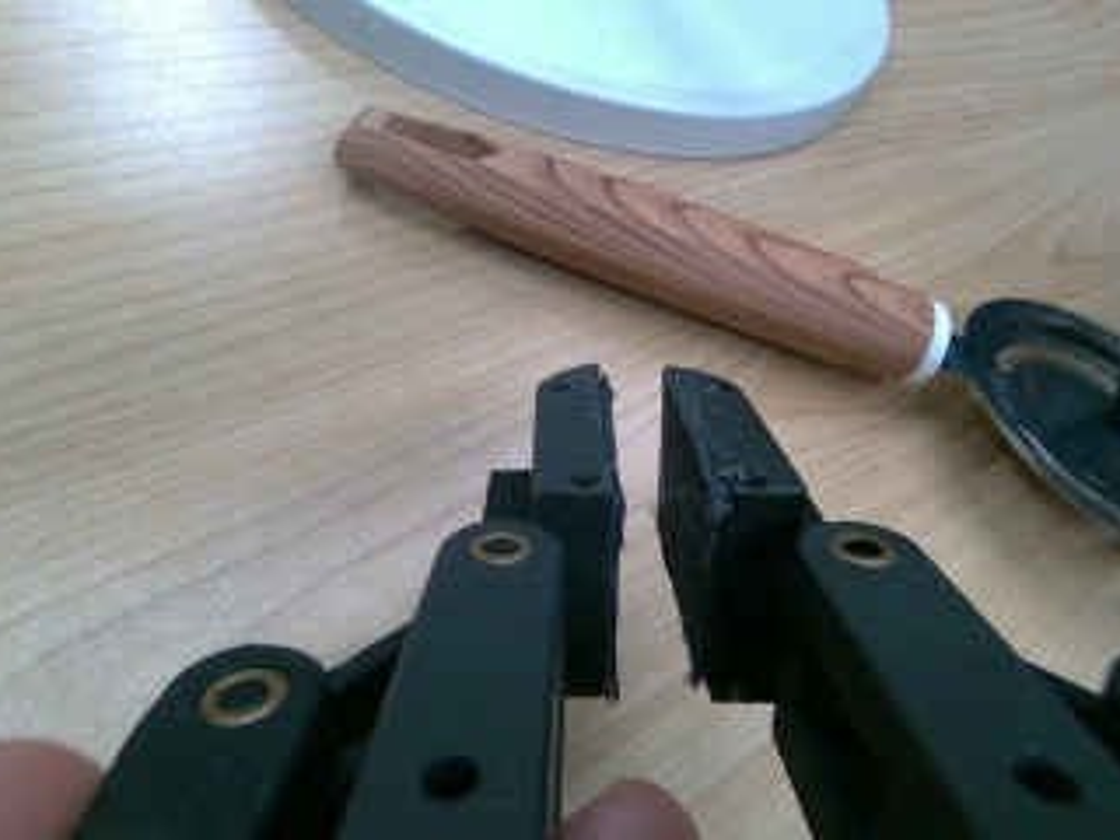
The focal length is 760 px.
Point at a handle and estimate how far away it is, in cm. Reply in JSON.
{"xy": [603, 225], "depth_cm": 14.3}
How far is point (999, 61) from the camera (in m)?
0.272
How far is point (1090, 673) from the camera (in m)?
0.139
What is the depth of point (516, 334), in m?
0.141
